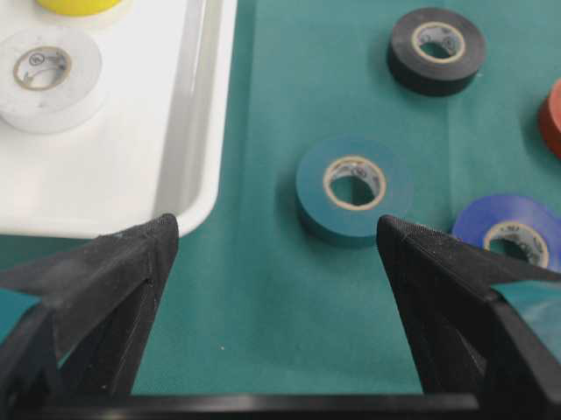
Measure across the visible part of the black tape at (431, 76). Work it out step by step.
Actual span ~ 6.2 cm
Opposite edges: (392, 37), (479, 67)
Apparent span = sqrt((479 - 392)**2 + (67 - 37)**2) = 92 px
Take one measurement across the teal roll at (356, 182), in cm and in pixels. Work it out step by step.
Actual span ~ 7.1 cm
Opposite edges: (309, 230), (389, 150)
Apparent span = sqrt((389 - 309)**2 + (230 - 150)**2) = 113 px
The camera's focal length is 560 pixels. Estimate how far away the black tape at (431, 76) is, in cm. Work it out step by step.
Distance from the camera = focal length * actual span / apparent span = 560 * 6.2 / 92 = 37.7 cm
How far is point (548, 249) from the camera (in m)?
0.317
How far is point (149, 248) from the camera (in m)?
0.138
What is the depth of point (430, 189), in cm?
35.3
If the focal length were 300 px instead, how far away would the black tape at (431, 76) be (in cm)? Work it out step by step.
Distance from the camera = focal length * actual span / apparent span = 300 * 6.2 / 92 = 20.2 cm
